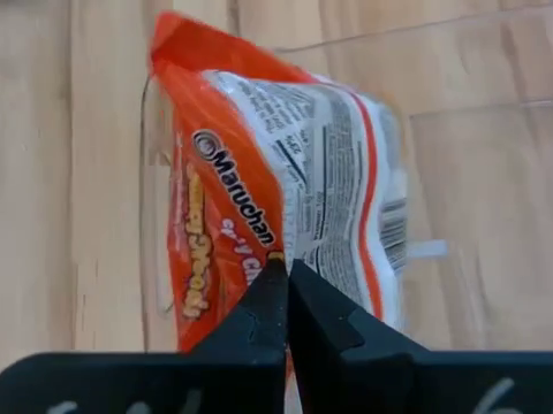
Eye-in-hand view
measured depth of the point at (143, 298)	26.2 centimeters
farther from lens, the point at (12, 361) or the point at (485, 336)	the point at (12, 361)
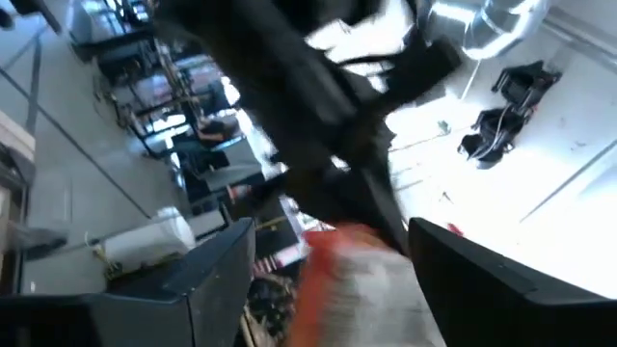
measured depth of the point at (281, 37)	18.2 centimeters
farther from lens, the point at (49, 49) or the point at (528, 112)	the point at (49, 49)
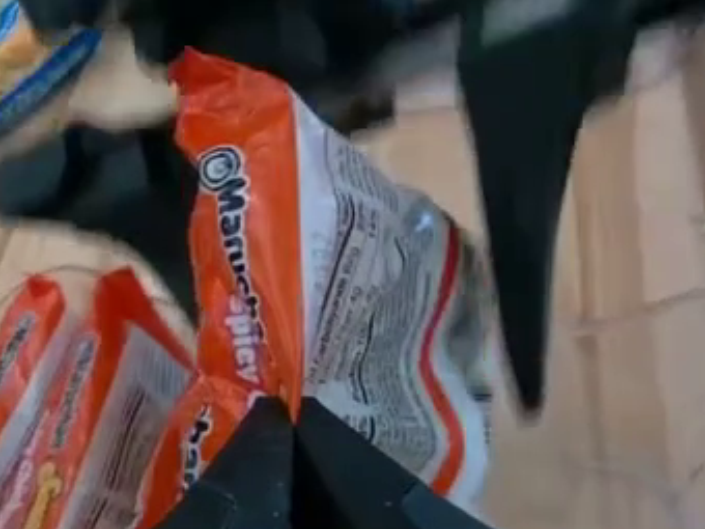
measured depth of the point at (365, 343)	13.1 centimeters
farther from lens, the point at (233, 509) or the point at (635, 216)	the point at (635, 216)
